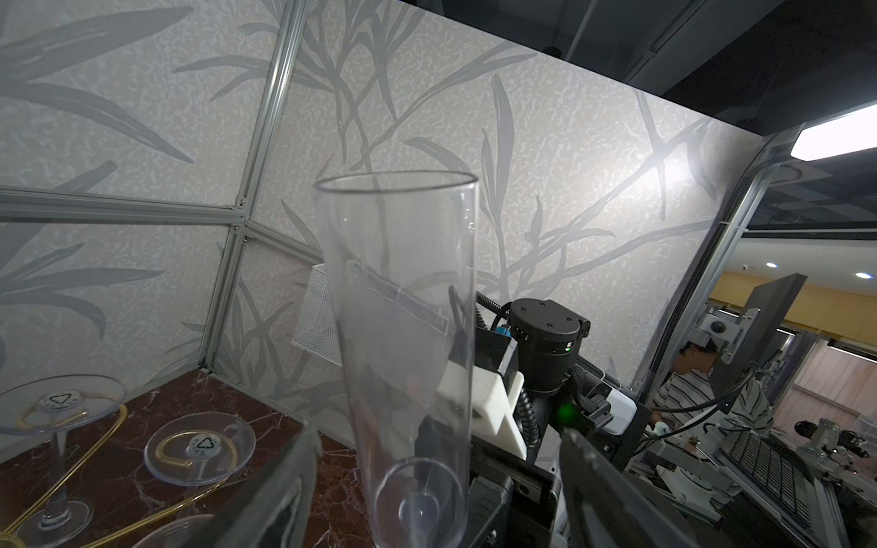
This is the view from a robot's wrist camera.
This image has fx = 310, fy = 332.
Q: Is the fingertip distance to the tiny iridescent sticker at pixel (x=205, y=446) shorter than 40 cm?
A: yes
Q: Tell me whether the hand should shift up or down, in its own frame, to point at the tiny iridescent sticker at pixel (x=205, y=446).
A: down
